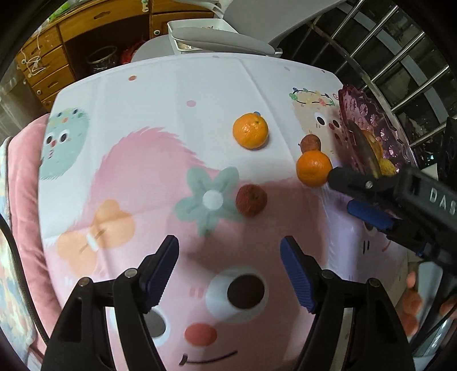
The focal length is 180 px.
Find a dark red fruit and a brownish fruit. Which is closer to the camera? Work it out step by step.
Dark red fruit: at (251, 200), depth ~ 16.8 cm
Brownish fruit: at (310, 143), depth ~ 20.5 cm
Compare the depths: 16.8 < 20.5
Closer to the camera: dark red fruit
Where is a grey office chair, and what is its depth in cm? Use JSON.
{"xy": [223, 43], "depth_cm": 24.7}
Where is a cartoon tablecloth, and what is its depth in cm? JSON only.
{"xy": [137, 177], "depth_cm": 16.8}
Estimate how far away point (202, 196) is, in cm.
17.9
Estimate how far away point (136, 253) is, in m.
0.15
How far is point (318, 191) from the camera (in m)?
0.22
